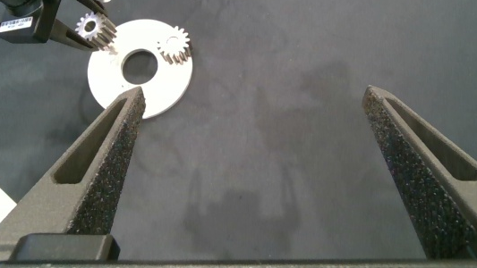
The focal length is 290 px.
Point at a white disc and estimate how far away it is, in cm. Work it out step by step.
Location: (140, 32)
Edge pixels: (92, 53), (189, 80)
Size in the image = √((189 - 92)² + (80 - 53)²) = 101 px
Physical size ≈ 13.9 cm
Depth = focal length · physical size / size in the image = 290 · 13.9 / 101 = 39.9 cm
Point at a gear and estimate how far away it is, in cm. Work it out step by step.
Location: (174, 46)
Edge pixels: (164, 58), (188, 37)
Size in the image = √((188 - 164)² + (58 - 37)²) = 32 px
Physical size ≈ 4.1 cm
Depth = focal length · physical size / size in the image = 290 · 4.1 / 32 = 37.2 cm
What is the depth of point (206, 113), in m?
0.367
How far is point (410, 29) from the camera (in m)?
0.380
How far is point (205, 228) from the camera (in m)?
0.334
